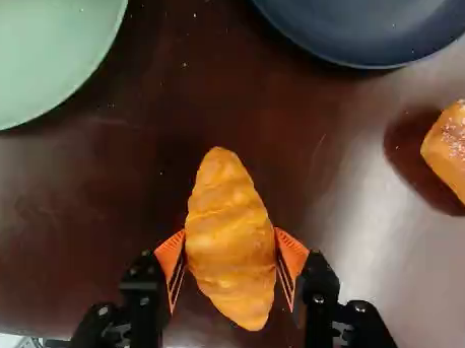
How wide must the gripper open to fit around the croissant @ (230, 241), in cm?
Roughly 6 cm.
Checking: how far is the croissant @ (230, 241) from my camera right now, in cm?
It's roughly 16 cm from the lens.
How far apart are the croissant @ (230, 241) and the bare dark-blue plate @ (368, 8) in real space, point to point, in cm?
Estimated: 22 cm.
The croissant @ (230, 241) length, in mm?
It measures roughly 127 mm.
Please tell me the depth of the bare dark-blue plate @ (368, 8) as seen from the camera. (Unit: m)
Its depth is about 0.20 m.
